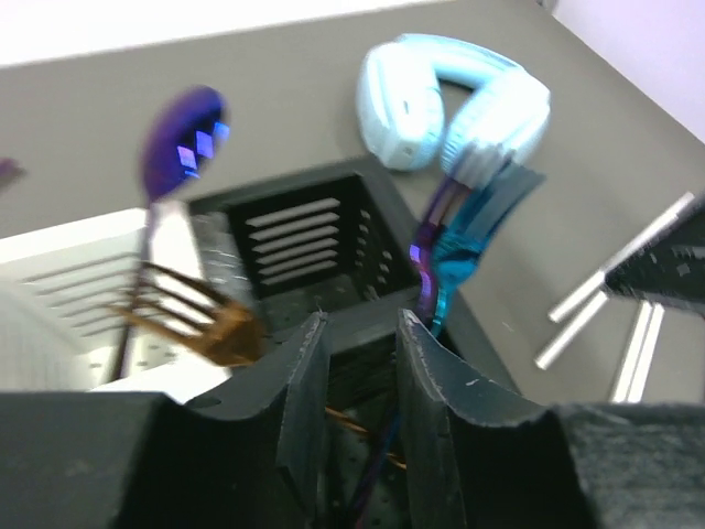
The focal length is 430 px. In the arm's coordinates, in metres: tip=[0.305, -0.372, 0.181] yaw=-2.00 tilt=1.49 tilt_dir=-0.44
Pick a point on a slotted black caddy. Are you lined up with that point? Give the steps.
Slotted black caddy: at (320, 237)
Where the gripper would land if it went straight down: (352, 360)
Offset right in the picture ≈ -0.018 m
Offset up in the picture ≈ 0.097 m
Picture right, in the arm's axes = (cos(yaw), sin(yaw)) = (cos(-2.00), sin(-2.00)) = (-0.416, -0.909)
Picture up, in the arm's axes = (-sin(yaw), cos(yaw)) = (0.909, -0.416)
Move = offset right * picture right + offset up * picture up = -0.018 * (-0.416, -0.909) + 0.097 * (0.909, -0.416) = (0.096, -0.024) m
Goal = tip + move = (0.305, -0.372) + (0.096, -0.024) = (0.401, -0.396) m
Distance to move = sqrt(0.096^2 + (-0.024)^2) = 0.099 m
Lined up (within 0.02 m)? 0.099 >= 0.02, so no
